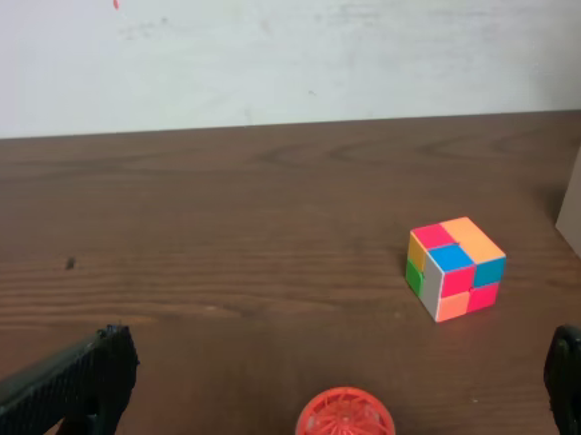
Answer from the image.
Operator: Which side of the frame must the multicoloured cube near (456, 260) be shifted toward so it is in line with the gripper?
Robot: left
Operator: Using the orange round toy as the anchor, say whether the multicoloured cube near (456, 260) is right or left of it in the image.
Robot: right
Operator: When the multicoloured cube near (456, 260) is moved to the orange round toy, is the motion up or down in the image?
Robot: down
